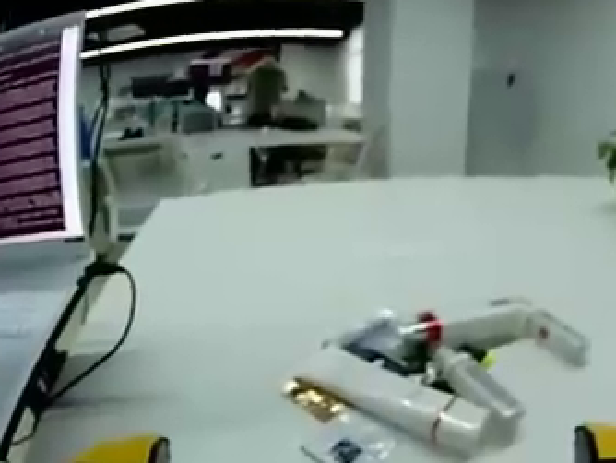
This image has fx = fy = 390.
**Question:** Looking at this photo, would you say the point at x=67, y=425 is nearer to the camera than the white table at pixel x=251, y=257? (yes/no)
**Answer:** yes

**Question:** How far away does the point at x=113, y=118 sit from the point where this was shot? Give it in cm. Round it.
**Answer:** approx. 523 centimetres

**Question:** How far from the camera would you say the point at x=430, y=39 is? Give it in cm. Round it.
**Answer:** approx. 274 centimetres

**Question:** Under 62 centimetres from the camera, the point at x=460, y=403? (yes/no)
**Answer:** yes

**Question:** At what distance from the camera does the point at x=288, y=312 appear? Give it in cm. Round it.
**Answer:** approx. 51 centimetres

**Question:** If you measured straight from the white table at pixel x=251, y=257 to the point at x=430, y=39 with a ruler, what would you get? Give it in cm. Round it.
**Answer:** approx. 277 centimetres

